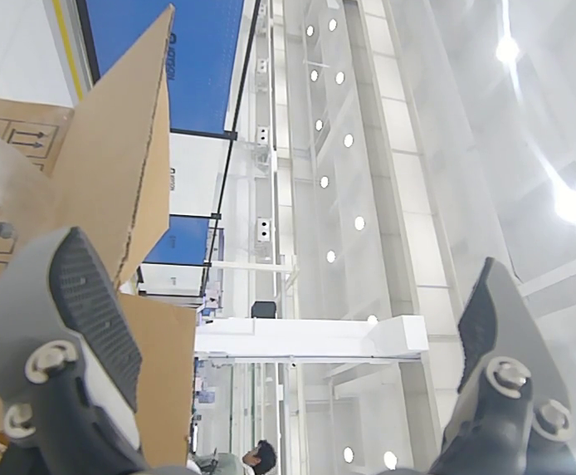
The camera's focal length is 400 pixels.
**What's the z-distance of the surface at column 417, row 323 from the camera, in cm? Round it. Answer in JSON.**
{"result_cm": 558}

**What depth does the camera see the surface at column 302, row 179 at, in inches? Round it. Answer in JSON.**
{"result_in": 323}

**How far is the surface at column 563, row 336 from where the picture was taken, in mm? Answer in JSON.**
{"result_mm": 4284}

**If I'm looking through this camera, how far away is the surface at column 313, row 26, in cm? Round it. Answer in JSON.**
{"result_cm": 879}

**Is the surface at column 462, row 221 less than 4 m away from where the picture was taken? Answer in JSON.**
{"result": false}

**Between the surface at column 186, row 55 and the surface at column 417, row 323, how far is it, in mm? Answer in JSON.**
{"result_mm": 4568}

